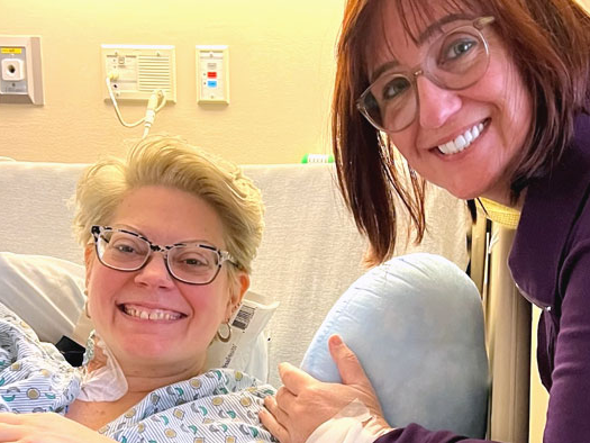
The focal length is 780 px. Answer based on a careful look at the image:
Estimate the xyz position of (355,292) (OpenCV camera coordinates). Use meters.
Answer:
(0.10, 0.12, 1.29)

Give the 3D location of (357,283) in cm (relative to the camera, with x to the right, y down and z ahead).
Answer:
(11, 10, 131)

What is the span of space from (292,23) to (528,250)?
1.59 meters

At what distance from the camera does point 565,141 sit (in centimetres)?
81

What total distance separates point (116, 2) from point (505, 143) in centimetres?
170

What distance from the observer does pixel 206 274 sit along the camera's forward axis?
1.31 metres

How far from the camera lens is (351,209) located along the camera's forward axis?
3.82 ft

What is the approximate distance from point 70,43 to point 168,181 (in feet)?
3.83

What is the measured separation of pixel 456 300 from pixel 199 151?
0.51 metres

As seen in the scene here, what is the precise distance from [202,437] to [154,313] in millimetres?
215

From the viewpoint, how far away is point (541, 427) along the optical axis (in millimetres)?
1033

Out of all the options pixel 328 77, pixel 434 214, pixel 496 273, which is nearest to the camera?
pixel 496 273

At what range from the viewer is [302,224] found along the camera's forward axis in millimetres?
1941

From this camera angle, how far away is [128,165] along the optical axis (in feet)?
4.53

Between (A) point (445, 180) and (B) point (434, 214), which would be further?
(B) point (434, 214)

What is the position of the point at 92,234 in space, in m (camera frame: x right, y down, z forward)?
(-0.35, 0.02, 1.34)

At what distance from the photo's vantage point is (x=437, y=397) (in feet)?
3.88

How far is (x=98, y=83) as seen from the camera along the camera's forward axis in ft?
7.66

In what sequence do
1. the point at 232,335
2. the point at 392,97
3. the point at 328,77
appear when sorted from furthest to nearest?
the point at 328,77 > the point at 232,335 > the point at 392,97

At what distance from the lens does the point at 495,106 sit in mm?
882

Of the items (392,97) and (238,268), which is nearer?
(392,97)

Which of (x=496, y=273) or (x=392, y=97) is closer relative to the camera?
(x=392, y=97)

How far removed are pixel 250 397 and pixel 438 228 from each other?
0.71 meters
